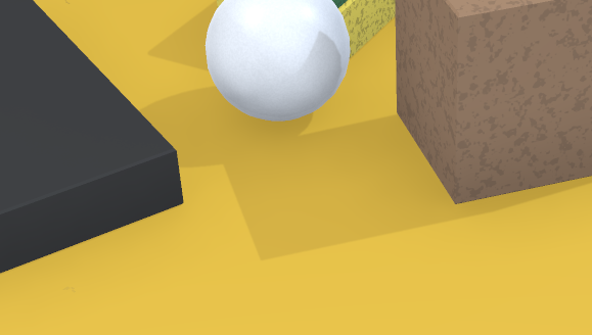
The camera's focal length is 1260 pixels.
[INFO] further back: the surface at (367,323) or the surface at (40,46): The surface at (40,46)
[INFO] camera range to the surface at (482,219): 0.443 m
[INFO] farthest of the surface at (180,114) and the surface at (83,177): The surface at (180,114)
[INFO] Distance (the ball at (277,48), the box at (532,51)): 0.096 m
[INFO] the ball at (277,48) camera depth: 0.465 m
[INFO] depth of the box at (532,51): 0.422 m
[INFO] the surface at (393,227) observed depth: 0.442 m
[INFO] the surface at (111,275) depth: 0.429 m
